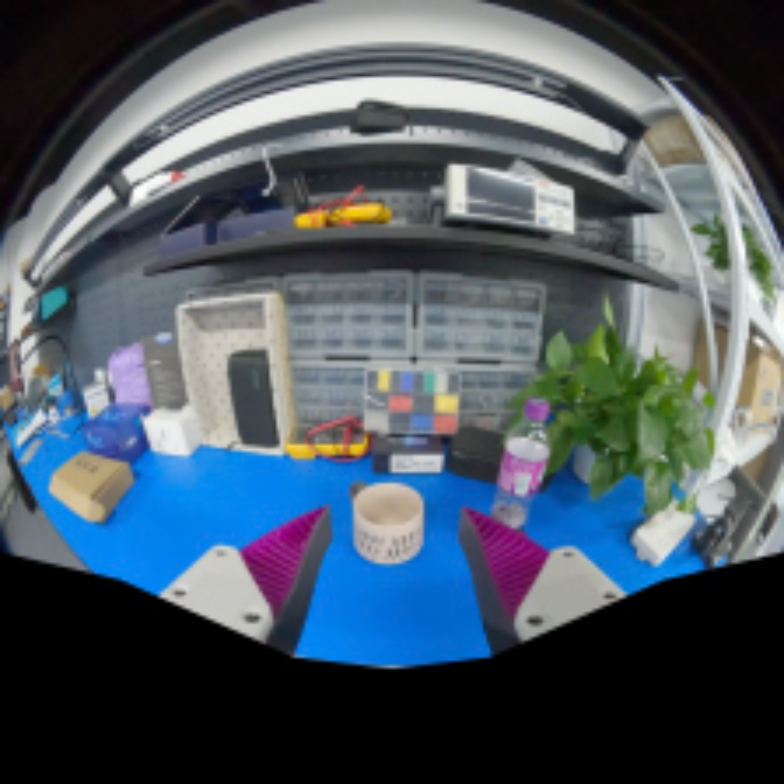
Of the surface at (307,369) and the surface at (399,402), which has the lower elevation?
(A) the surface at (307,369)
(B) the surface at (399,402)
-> B
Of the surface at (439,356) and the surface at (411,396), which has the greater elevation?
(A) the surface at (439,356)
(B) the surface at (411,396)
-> A
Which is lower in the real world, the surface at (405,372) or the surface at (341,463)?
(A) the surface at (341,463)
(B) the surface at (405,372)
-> A
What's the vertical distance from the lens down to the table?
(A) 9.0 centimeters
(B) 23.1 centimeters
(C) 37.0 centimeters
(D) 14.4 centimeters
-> C
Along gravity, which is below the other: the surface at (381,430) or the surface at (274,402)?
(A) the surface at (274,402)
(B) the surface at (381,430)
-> B
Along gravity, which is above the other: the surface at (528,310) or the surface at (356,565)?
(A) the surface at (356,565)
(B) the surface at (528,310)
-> B
